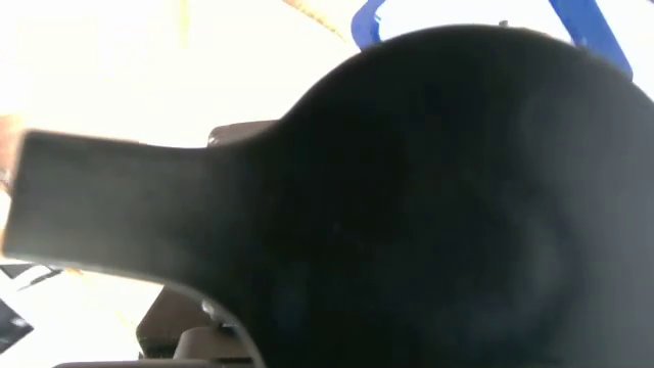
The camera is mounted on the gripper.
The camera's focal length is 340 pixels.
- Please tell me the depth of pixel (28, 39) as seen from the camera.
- 41.1 cm
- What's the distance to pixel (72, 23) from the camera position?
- 41.9 cm
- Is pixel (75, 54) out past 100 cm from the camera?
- no
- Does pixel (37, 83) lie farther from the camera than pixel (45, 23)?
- yes
